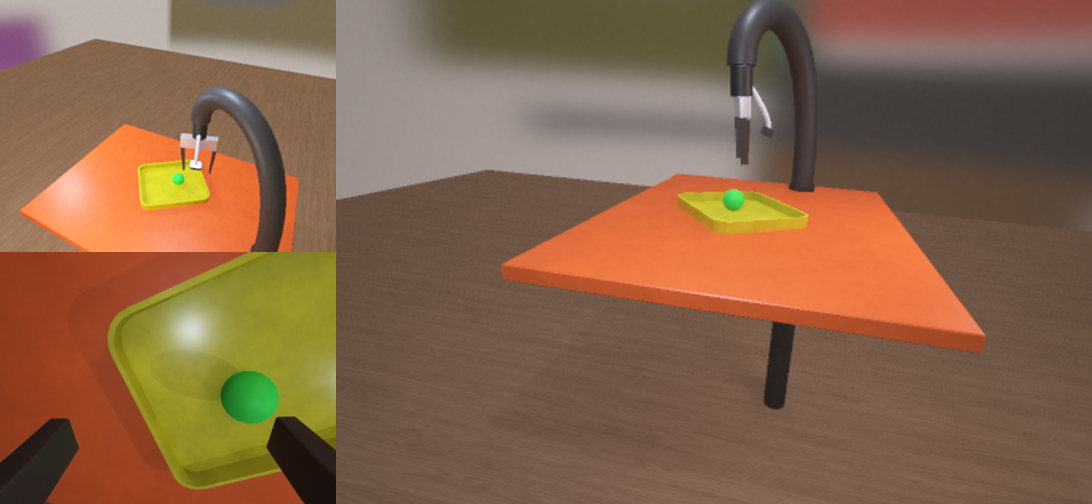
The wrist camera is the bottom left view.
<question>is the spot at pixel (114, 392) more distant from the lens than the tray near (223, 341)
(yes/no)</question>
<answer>Yes</answer>
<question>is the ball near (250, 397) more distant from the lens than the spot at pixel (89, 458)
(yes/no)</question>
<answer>No</answer>
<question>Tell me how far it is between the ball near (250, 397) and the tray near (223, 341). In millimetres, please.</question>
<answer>~71 millimetres</answer>
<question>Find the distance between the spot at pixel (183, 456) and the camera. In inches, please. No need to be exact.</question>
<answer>~10 inches</answer>
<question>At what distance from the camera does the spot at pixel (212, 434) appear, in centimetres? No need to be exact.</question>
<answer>~23 centimetres</answer>
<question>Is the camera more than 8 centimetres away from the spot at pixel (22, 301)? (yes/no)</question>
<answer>Yes</answer>
